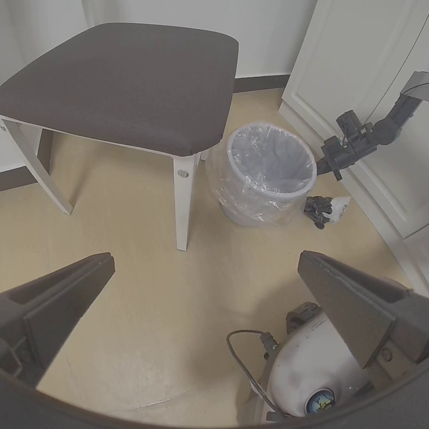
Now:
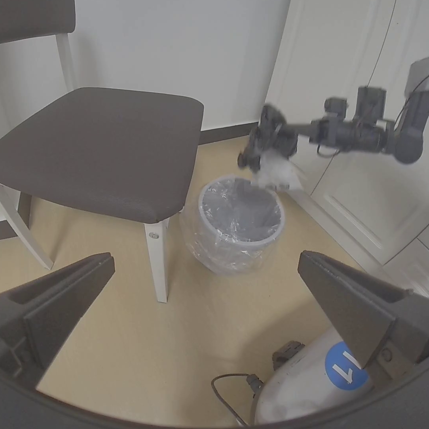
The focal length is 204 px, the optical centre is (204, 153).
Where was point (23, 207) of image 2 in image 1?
[43, 153]
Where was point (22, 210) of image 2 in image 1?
[42, 156]
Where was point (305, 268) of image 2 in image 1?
on the gripper
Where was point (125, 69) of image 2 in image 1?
[151, 7]
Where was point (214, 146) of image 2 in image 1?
[243, 96]
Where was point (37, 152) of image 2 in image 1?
[54, 83]
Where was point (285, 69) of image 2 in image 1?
[326, 16]
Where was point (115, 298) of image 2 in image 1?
[134, 243]
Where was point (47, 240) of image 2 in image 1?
[67, 187]
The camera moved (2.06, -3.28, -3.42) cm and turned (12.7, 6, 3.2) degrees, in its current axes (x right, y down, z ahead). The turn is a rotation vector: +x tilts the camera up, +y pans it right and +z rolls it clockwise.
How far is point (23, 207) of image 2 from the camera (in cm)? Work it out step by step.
Same point in image 1: (43, 153)
Lens distortion: too large to triangulate
Depth by eye ≈ 56.6 cm
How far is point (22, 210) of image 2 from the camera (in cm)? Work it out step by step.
Same point in image 1: (42, 156)
Lens distortion: too large to triangulate
Depth by eye ≈ 55.6 cm
